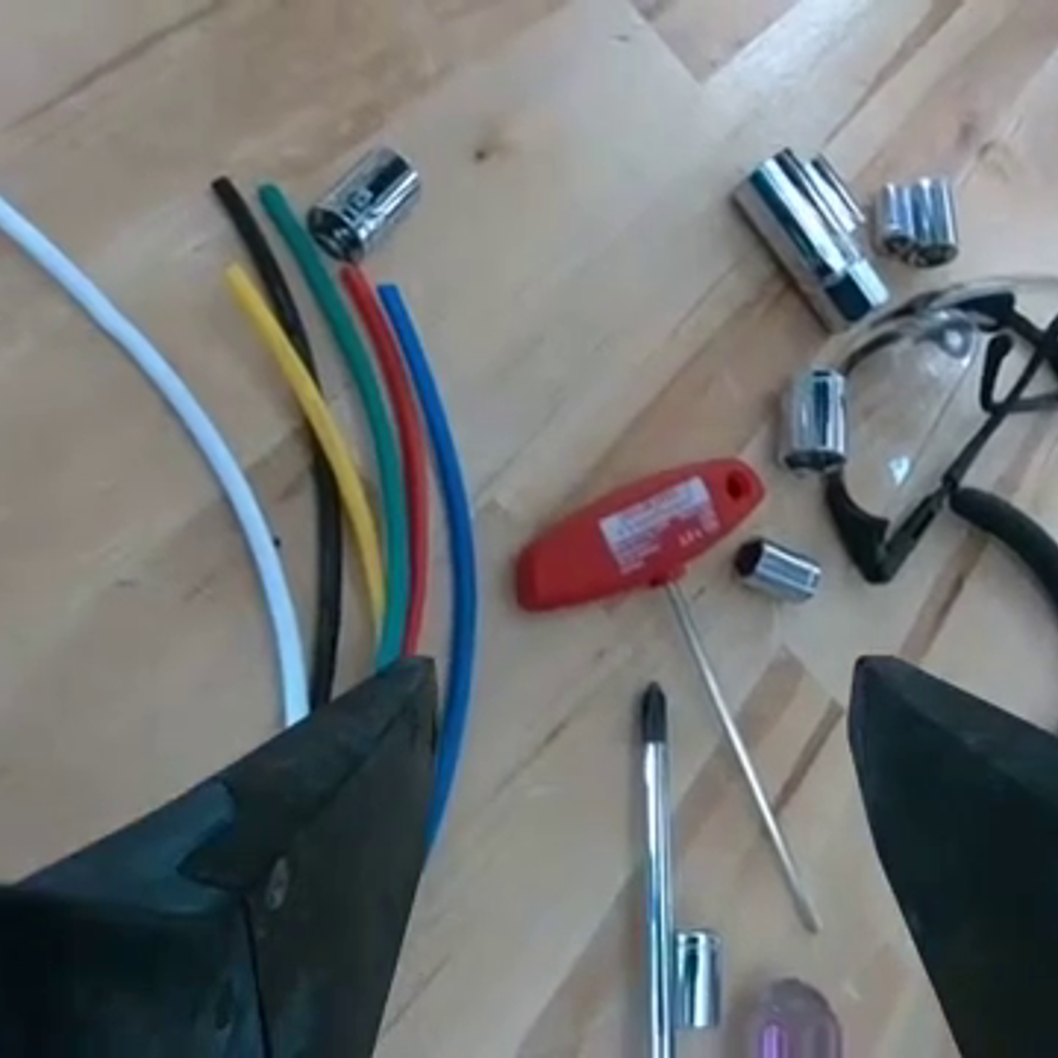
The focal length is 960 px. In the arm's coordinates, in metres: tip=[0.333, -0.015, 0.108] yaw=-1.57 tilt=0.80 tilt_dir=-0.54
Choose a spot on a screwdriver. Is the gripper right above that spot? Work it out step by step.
Screwdriver: pixel (618, 548)
Where the gripper would land: (374, 771)
Error right in the picture ≈ 0.053 m
Error up in the picture ≈ 0.053 m
Picture right, in the arm's axes = (cos(yaw), sin(yaw)) = (cos(-1.57), sin(-1.57)) = (0.001, -1.000)
Picture up, in the arm's axes = (-sin(yaw), cos(yaw)) = (1.000, 0.001)
Move = error right · picture right + error up · picture up = 0.053 · (0.001, -1.000) + 0.053 · (1.000, 0.001) = (0.053, -0.053) m
New position = tip + move = (0.333, -0.015) + (0.053, -0.053) = (0.386, -0.068) m
Distance to move = √(0.053² + (-0.053)²) = 0.075 m
Lined up (within 0.02 m)? 0.075 ≥ 0.02, so no
